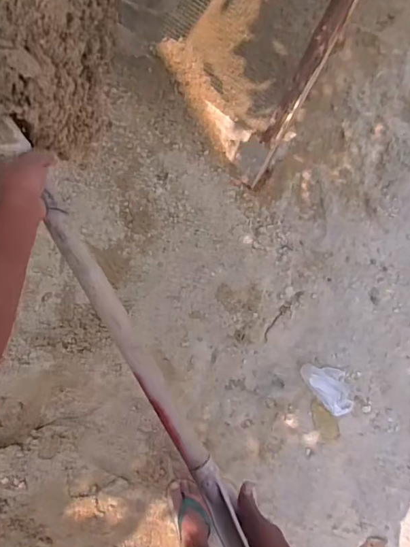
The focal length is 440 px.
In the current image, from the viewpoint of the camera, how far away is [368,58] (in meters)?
1.649

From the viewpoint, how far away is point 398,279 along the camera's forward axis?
5.189ft

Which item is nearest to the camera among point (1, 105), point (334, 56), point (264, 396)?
point (1, 105)

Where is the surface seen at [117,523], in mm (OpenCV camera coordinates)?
(-251, 720, 1249)

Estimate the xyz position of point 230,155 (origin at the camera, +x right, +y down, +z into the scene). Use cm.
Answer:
(9.2, -42.1, 158.3)

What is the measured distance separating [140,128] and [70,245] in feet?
3.417

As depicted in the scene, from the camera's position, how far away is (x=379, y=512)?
1.356 metres

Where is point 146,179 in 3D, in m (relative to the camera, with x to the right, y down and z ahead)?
(-0.203, -0.322, 1.523)

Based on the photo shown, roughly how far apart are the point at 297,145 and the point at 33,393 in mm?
1232

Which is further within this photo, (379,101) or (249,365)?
(379,101)

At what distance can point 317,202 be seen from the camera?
1.618 meters

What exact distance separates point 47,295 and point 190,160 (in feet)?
2.180

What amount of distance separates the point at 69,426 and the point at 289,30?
60.66 inches

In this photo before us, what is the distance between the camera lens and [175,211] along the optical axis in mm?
1519

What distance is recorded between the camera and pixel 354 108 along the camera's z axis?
1.626m

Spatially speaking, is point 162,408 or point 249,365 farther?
point 249,365

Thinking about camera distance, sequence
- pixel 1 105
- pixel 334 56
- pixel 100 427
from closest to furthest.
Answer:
pixel 1 105
pixel 100 427
pixel 334 56

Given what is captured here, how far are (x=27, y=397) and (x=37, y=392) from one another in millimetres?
30

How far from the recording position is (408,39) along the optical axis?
1.638m

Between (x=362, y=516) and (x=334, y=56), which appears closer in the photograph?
(x=362, y=516)

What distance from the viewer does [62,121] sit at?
647 mm

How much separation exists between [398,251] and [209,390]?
2.784 ft

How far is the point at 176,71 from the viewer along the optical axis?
156.2 cm
